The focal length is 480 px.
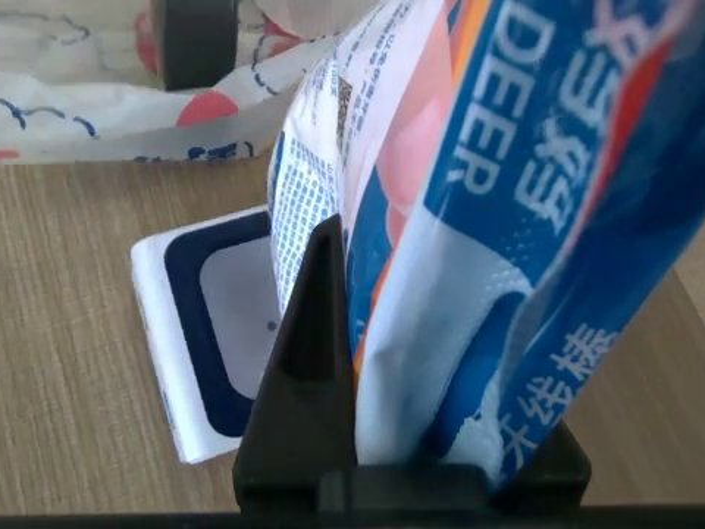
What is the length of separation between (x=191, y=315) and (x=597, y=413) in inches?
8.99

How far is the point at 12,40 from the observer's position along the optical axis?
0.236 m

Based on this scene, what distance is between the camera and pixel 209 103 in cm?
24.8

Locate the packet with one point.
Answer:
(508,221)

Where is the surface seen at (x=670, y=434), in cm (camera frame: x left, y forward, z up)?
(-18.5, 28.6, -9.9)

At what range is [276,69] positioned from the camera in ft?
0.857

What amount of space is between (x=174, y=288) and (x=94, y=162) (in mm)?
83

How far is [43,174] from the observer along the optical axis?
0.223 metres

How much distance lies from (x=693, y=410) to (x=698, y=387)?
16 millimetres

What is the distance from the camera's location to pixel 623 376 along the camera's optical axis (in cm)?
29.0

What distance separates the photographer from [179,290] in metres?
0.213

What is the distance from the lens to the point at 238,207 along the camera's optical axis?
251 mm

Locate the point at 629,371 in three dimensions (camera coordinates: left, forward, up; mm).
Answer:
(-165, 292, -64)

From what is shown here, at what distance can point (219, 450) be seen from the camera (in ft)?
0.663
